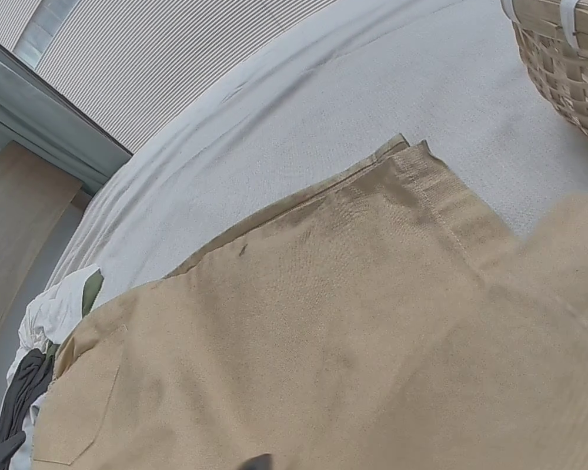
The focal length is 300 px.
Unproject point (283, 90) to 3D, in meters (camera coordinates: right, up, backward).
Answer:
(-0.016, 0.207, -0.430)

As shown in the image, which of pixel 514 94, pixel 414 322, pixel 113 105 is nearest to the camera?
pixel 414 322

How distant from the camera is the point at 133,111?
46.73 inches

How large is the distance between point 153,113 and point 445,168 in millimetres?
1325

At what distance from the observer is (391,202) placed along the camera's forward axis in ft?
0.587

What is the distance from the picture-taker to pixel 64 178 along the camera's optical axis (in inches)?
46.72

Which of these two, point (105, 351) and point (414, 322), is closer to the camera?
point (414, 322)

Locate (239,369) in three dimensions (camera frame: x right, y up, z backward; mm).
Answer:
(-31, -72, -154)

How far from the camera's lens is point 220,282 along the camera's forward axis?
8.58 inches

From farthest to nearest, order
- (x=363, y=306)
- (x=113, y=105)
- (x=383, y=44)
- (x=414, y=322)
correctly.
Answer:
(x=113, y=105), (x=383, y=44), (x=363, y=306), (x=414, y=322)

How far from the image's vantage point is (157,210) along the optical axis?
0.458 m

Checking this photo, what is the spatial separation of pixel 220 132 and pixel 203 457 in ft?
1.514

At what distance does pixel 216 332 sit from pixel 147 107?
4.240ft

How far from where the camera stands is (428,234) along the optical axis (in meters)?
0.149

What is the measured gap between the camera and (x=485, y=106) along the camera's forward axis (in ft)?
0.587

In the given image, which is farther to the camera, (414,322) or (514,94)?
(514,94)

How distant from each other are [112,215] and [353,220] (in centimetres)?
70.1

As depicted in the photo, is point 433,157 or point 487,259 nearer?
point 487,259

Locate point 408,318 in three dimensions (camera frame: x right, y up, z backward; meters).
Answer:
(0.049, -0.034, -0.122)

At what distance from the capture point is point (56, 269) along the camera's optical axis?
0.867 metres

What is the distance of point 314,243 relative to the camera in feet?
0.626

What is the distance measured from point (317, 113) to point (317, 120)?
0.018m

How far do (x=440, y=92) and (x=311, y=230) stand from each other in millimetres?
148
